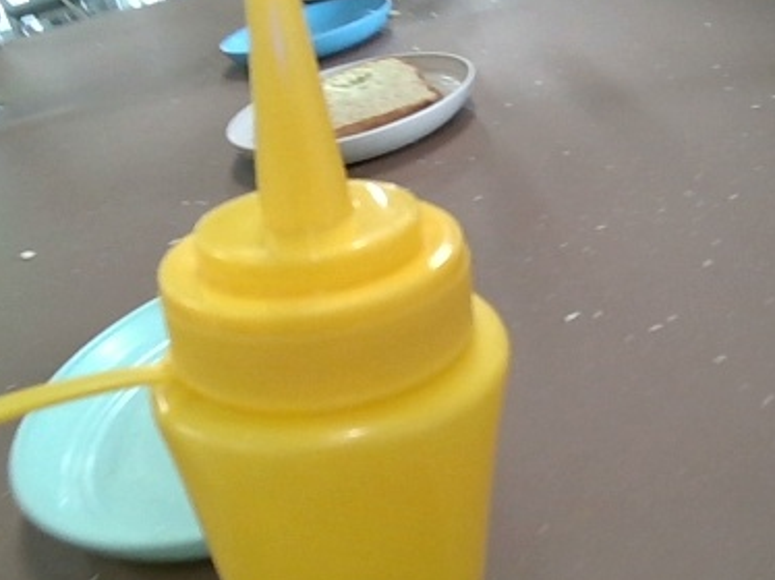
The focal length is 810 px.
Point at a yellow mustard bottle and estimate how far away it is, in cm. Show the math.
Pixel: (330, 398)
Opposite edges: (154, 392), (497, 409)
Apparent span = √((497 - 154)² + (409 - 392)²) = 343 px
Real span ≈ 3.8 cm
Distance = focal length × real span / apparent span = 810 × 3.8 / 343 = 9.0 cm
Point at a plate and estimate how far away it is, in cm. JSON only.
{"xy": [448, 73], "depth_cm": 64.5}
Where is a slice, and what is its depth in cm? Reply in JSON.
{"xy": [371, 94], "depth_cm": 63.1}
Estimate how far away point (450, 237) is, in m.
0.09
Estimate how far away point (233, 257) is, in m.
0.08
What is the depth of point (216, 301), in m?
0.08
